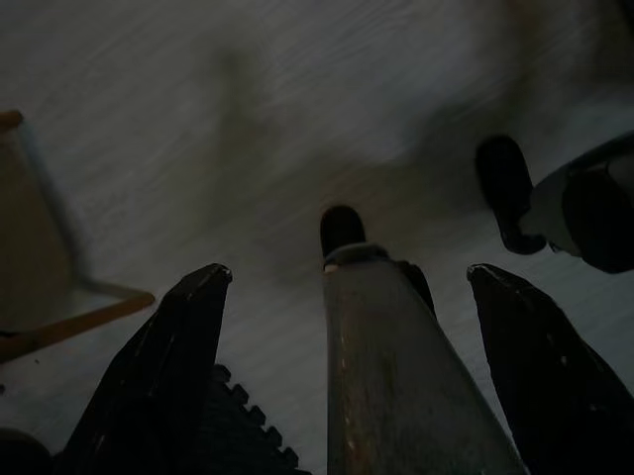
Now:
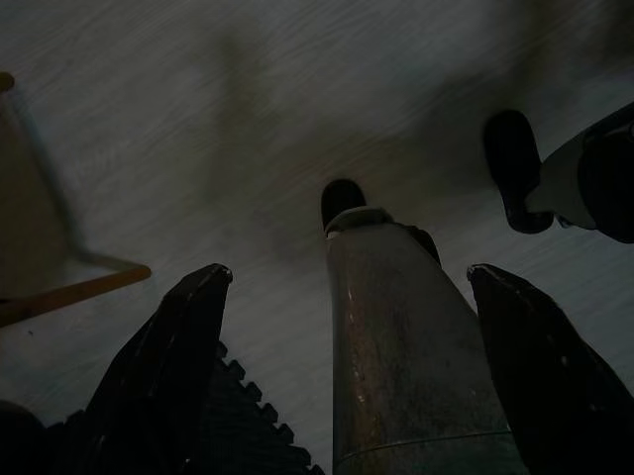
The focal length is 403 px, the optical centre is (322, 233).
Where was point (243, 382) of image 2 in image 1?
[246, 406]
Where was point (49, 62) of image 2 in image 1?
[56, 99]
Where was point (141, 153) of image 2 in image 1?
[144, 184]
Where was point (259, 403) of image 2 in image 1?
[263, 426]
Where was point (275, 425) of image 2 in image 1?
[280, 449]
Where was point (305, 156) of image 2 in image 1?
[304, 184]
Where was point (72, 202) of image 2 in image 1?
[78, 232]
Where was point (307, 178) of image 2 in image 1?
[306, 205]
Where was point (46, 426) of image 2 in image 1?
[52, 453]
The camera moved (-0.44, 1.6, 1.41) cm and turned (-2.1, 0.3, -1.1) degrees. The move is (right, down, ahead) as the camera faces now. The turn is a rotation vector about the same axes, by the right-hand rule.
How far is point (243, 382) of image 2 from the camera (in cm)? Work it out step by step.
Same point in image 1: (246, 406)
Lens distortion: small
Without the rotation = (246, 406) rotated by (2.1, -0.3, 1.1) degrees = (242, 387)
Parallax in y = 387 - 382 = 5 px, too small to triangulate
Depth ≈ 72.0 cm
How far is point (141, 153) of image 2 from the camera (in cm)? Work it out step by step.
Same point in image 1: (144, 184)
Lens distortion: small
Without the rotation = (144, 184) rotated by (2.1, -0.3, 1.1) degrees = (142, 165)
Parallax in y = 165 - 153 = 12 px
Pixels from centre = 165 - 233 = -68 px
Depth = (focal length · move down - pixels from centre · move ahead) / parallax = (403 · 1.6 - (-68) · 1.41) / 12 = (644.8 - (-95.88)) / 12 = 740.68 / 12 = 61.7 cm
